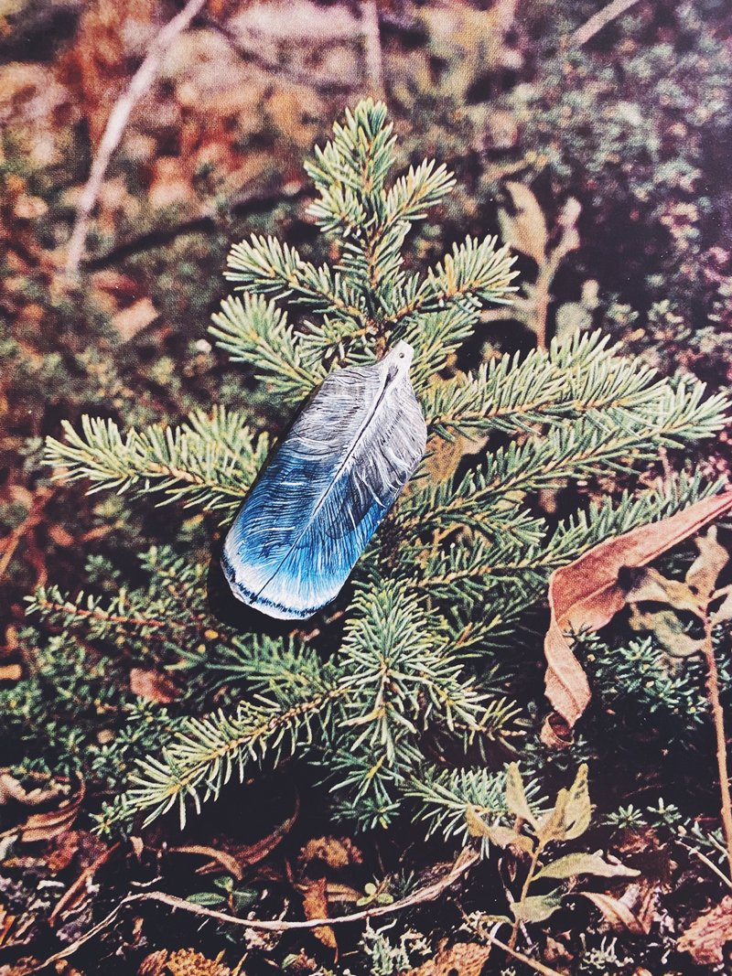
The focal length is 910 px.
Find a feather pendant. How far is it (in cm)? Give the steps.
Location: (327, 489)
Edges: (254, 606), (411, 348)
Size in pixels = √((411 − 254)² + (606 − 348)²) = 302 px
Real size ≈ 5.4 cm
Distance = focal length × real size ÷ size in pixels = 910 × 5.4 ÷ 302 = 16.3 cm
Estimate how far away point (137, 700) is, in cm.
19.9
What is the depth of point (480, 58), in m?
0.218
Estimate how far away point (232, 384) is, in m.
0.216
